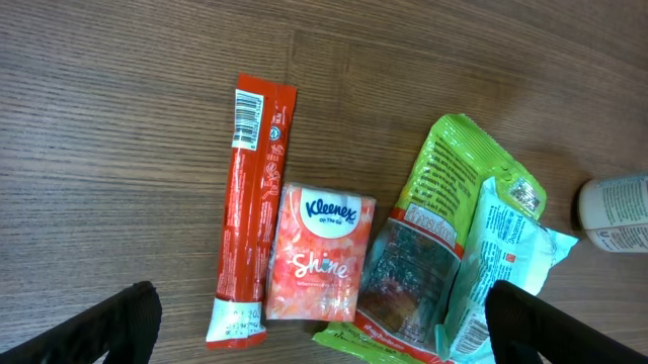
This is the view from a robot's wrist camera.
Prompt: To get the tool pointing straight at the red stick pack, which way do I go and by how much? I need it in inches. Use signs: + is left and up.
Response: 1.3, 1.2

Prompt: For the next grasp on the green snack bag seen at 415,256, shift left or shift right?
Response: right

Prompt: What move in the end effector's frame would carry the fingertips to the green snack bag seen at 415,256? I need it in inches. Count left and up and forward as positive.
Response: -2.3, -2.4, 3.7

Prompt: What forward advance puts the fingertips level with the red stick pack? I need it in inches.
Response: 4.6

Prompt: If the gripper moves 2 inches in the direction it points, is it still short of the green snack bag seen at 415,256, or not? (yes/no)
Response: yes

